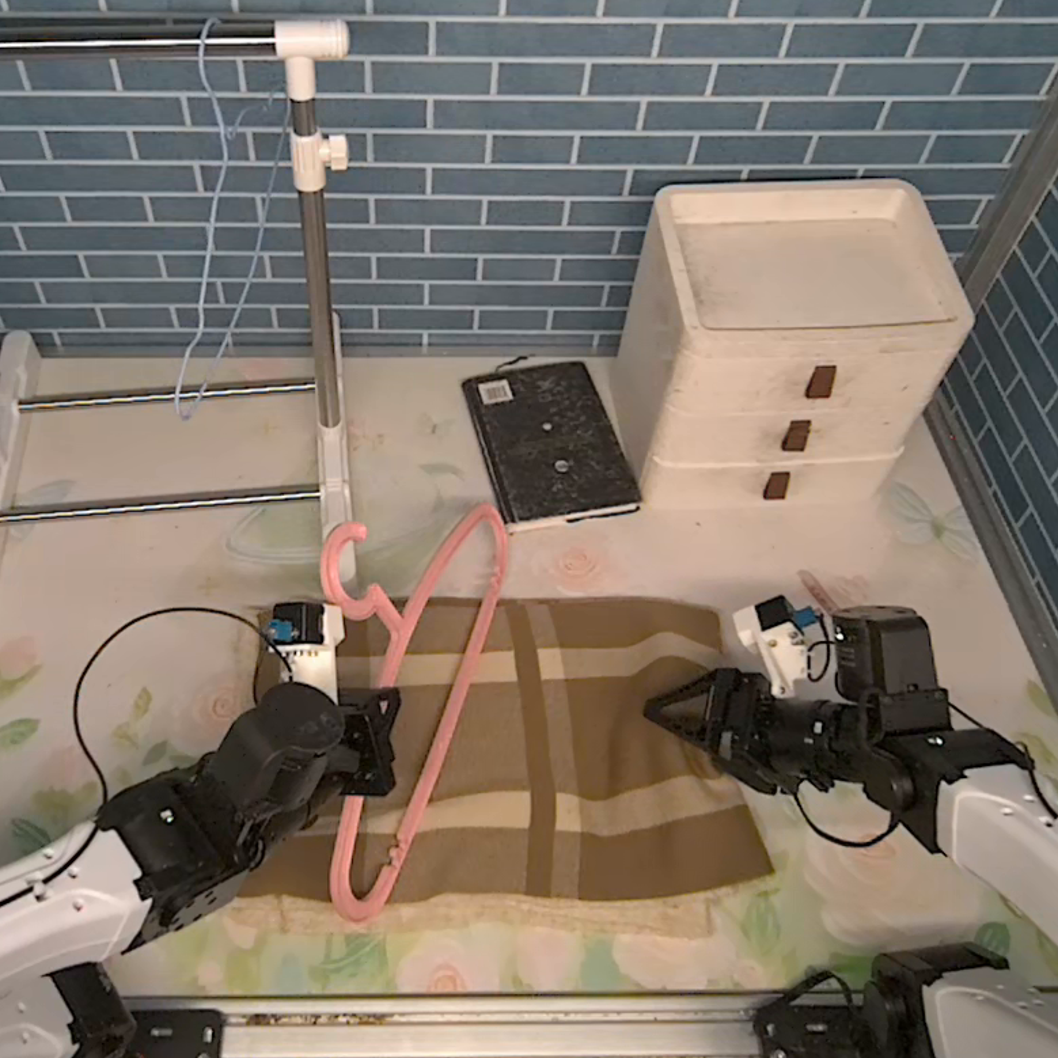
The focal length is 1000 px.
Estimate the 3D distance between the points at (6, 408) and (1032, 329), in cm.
113.7
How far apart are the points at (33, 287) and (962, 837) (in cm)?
107.8
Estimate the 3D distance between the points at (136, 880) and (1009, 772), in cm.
52.4
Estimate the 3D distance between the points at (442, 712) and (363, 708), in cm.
18.0
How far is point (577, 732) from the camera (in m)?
0.895
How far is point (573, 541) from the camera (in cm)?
106.8
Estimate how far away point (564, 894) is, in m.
0.804
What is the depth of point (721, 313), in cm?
94.1
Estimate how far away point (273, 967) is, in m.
0.798
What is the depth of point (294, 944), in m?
0.806
